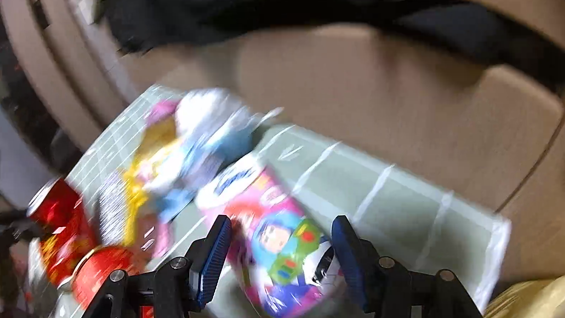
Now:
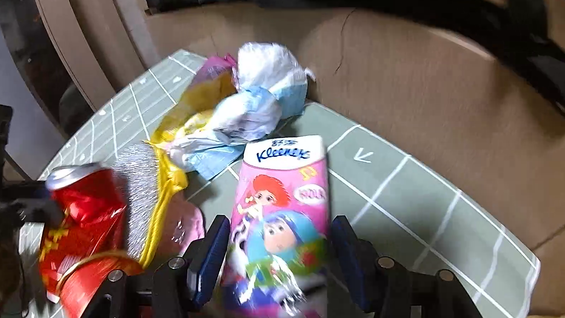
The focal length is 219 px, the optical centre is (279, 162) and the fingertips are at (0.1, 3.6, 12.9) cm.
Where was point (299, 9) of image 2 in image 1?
[220, 41]
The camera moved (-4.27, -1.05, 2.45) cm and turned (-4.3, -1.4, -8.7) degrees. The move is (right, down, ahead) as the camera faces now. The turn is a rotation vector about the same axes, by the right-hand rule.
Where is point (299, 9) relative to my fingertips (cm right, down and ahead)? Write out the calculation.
Match in image 1: (220, 41)
Lens distortion: too large to triangulate
Depth ~ 13.5 cm
Right of the camera ~ 1.5 cm
Down from the camera ~ -11.5 cm
Offset = (right, down, depth) - fingertips = (1.5, -11.5, 13.5) - (0.1, 3.6, 12.9) = (1.4, -15.1, 0.6) cm
Would closing now pinch that exact spot? no
